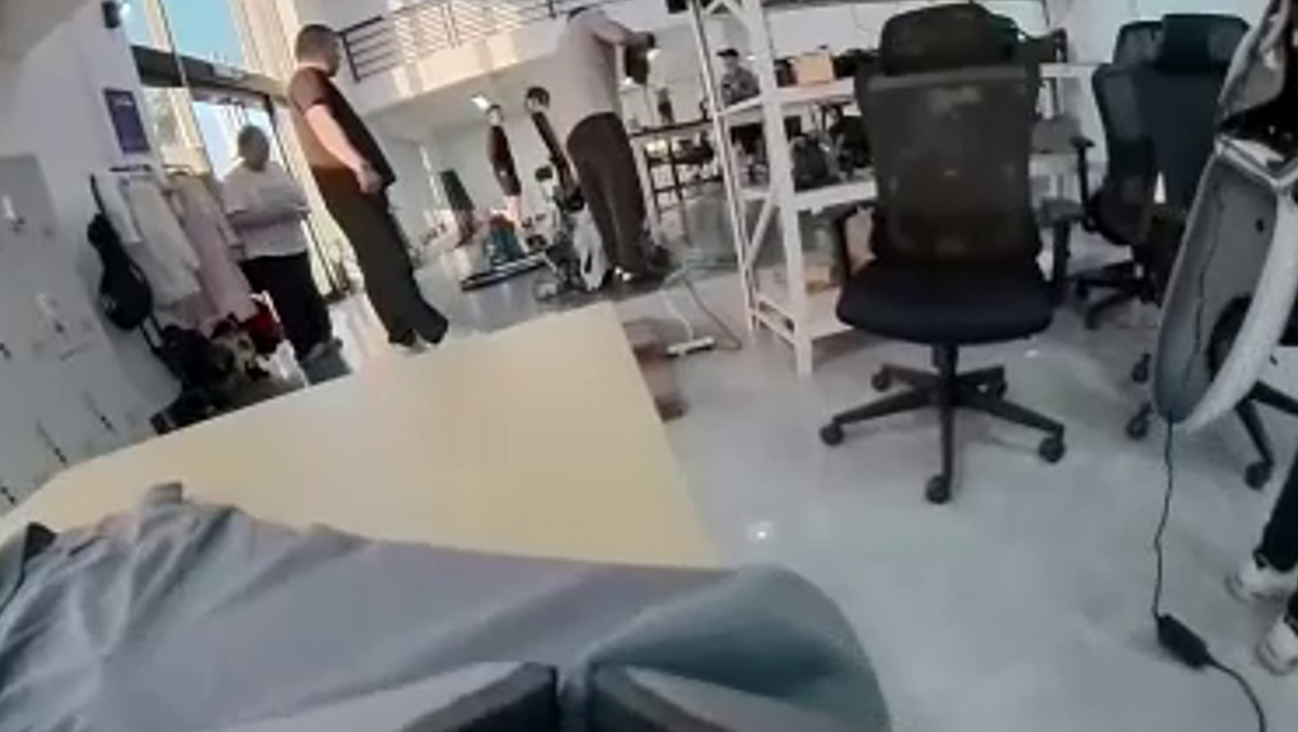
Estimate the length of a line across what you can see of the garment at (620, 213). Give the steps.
True span ≈ 77.3 cm
Edges: (588, 117), (640, 273)
Span in the image = √((640 − 588)² + (273 − 117)²) = 164 px
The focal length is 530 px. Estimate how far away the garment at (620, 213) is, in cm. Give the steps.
Depth = focal length × true span / span in the image = 530 × 77.3 / 164 = 249.8 cm
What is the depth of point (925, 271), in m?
1.258
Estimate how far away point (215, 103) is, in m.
3.988
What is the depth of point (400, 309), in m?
2.296
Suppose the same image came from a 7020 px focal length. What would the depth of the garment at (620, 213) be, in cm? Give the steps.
Depth = focal length × true span / span in the image = 7020 × 77.3 / 164 = 3308.8 cm
